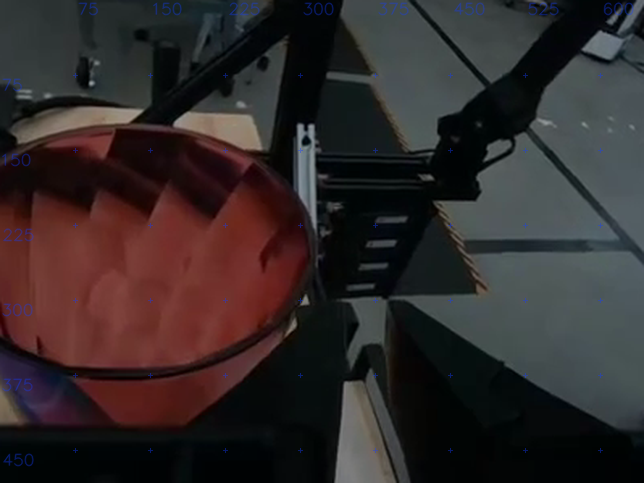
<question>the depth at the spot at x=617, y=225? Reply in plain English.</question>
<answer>Roughly 2.36 m.</answer>
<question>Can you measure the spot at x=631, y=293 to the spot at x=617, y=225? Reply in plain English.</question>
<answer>About 0.44 m, straight-line.</answer>
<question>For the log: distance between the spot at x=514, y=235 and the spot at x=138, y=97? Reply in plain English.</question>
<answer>The distance is about 1.69 m.</answer>
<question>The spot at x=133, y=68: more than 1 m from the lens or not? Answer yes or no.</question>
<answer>yes</answer>
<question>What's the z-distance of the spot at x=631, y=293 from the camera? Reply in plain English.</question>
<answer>Maybe 2.04 m.</answer>
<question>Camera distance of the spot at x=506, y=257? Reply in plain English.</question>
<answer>Maybe 2.01 m.</answer>
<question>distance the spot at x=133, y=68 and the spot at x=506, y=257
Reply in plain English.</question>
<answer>I'd say 1.85 m.</answer>
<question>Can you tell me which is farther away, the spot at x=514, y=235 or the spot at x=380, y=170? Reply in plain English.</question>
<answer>My answer is the spot at x=514, y=235.</answer>
